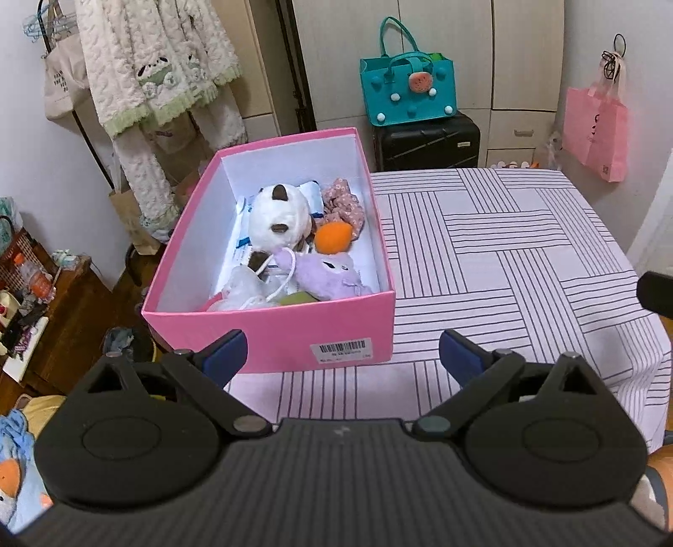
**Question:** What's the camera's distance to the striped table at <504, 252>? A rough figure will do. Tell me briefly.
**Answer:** 360 mm from the camera.

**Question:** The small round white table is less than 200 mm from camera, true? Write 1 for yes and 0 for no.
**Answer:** I'd need a view that shows the small round white table, and this one doesn't.

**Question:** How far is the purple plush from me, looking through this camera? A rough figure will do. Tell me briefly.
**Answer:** Somewhere near 295 mm.

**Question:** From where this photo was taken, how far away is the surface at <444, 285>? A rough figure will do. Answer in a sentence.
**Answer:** The depth is 338 mm.

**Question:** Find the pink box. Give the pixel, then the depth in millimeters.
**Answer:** <277, 332>, 230 mm

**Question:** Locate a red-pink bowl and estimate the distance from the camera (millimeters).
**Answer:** I don't see a red-pink bowl.

